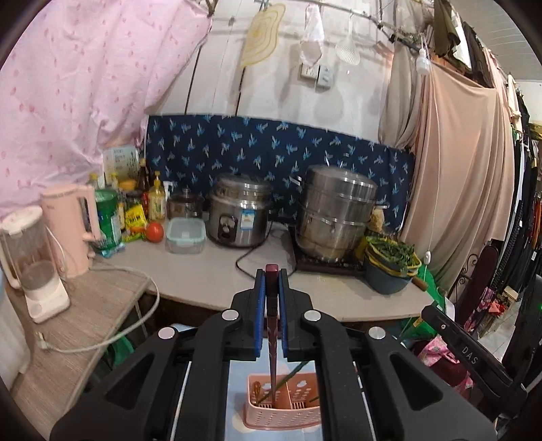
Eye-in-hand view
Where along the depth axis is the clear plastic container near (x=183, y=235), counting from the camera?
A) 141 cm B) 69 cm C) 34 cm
B) 69 cm
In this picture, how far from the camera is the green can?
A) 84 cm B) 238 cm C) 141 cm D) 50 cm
D) 50 cm
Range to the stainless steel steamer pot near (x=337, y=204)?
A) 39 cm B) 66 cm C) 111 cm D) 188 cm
B) 66 cm
